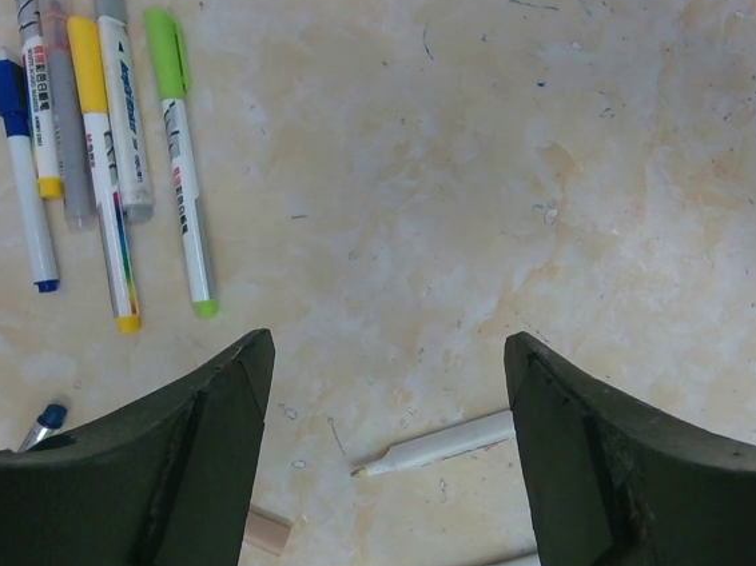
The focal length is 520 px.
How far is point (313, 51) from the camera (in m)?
0.247
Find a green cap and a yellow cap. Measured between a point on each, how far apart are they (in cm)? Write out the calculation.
Green cap: at (164, 35), depth ≈ 23.4 cm
Yellow cap: at (82, 28), depth ≈ 22.9 cm
Difference in the image plane ≈ 3.5 cm
Depth difference = 23.4 - 22.9 = 0.5 cm
Straight-line distance = √(difference in the image plane² + depth difference²) = √(3.5² + 0.5²) = 3.5 cm
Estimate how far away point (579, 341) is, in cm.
25.0
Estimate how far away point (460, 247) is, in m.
0.249
